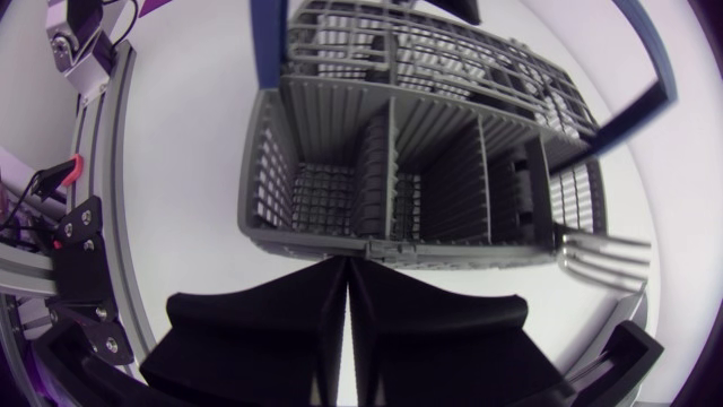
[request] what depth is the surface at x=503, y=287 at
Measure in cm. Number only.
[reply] 20.7
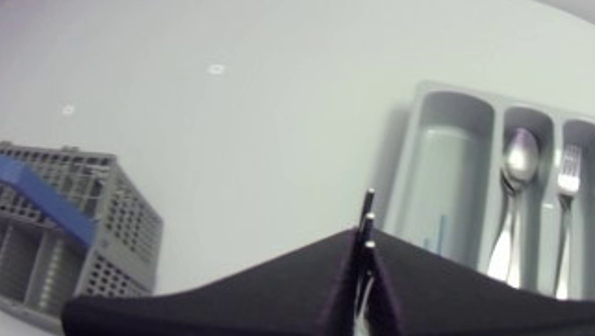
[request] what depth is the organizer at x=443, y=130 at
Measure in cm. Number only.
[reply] 44.3
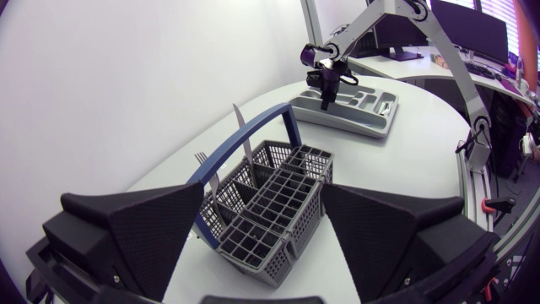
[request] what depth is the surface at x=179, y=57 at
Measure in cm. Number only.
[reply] 64.2
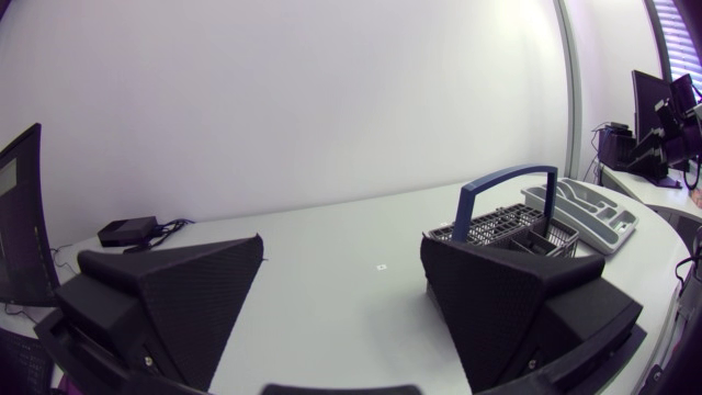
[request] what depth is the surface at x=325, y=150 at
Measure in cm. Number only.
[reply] 78.0
